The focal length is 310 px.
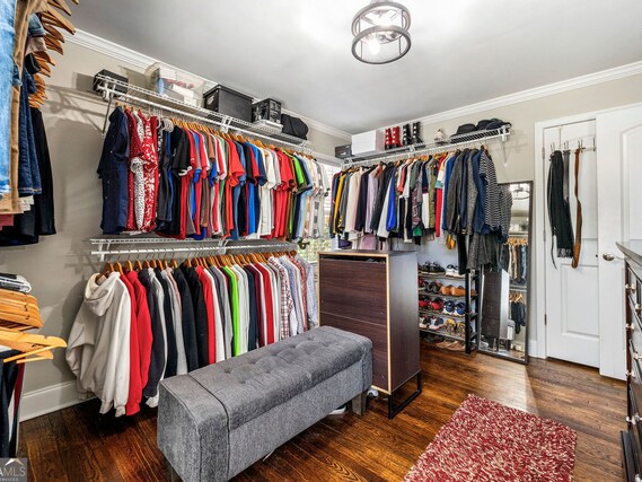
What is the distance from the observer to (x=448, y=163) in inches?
117

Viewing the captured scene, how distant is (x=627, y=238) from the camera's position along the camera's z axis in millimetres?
2555

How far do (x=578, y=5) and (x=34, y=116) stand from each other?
320cm

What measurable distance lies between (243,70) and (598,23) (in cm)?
258

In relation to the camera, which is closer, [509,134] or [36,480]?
[36,480]

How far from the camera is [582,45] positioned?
2.36 meters

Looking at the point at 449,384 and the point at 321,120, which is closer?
the point at 449,384

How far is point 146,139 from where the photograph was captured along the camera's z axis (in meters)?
1.97

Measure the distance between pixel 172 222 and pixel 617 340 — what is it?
3592 millimetres

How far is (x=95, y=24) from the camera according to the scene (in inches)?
81.3

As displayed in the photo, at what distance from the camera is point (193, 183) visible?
7.32 ft

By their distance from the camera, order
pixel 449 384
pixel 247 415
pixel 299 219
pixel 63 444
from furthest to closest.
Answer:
1. pixel 299 219
2. pixel 449 384
3. pixel 63 444
4. pixel 247 415

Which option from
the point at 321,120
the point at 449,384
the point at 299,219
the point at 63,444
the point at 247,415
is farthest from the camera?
the point at 321,120

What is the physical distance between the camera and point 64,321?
6.82ft

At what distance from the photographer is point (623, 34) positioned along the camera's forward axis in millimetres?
2231

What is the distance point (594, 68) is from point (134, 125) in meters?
3.66

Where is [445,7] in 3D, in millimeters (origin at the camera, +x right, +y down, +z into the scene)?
(757, -1428, 1912)

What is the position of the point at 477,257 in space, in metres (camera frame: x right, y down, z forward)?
(1.46, 0.16, 2.92)

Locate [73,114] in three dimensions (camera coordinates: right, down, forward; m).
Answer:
(-1.71, -0.88, 2.12)

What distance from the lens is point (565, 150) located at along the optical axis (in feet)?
9.58

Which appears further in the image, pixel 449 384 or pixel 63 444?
pixel 449 384

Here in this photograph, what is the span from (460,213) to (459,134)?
3.09 feet

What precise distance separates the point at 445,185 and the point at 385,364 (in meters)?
1.78
